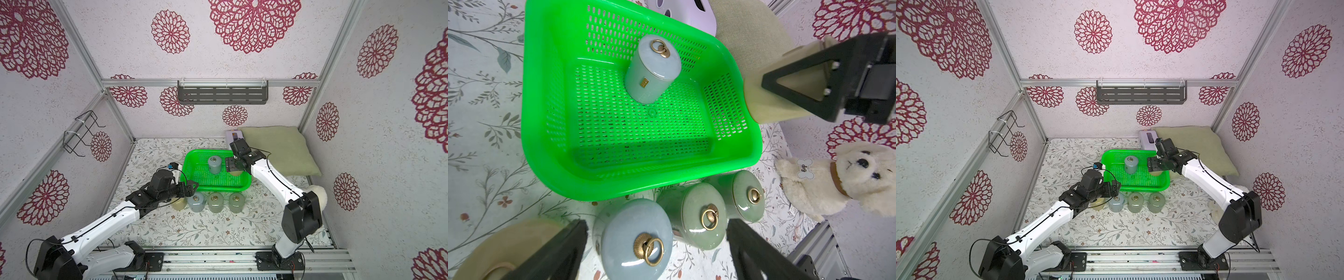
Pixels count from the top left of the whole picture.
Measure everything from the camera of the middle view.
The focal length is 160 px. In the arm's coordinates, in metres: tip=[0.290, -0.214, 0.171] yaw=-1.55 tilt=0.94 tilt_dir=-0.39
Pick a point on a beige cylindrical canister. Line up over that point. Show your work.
Beige cylindrical canister: pixel (760, 101)
Where the gripper would land: (625, 217)
Gap right in the image: about 0.150 m
Gap up in the image: about 0.128 m
Image right, in the arm's axes = (cos(yaw), sin(yaw)) = (cos(-1.55), sin(-1.55)) = (0.021, -1.000)
Image up, in the arm's axes = (-sin(yaw), cos(yaw)) = (1.000, 0.021)
Move = gap right * image right + gap up * image up = 0.150 * (0.021, -1.000) + 0.128 * (1.000, 0.021) = (0.131, -0.147) m
New position = tip + move = (0.290, -0.214) + (0.131, -0.147) = (0.421, -0.361) m
Distance to move = sqrt(0.131^2 + (-0.147)^2) = 0.197 m
Lined up to begin with (within 0.02 m)? 0.197 >= 0.02, so no
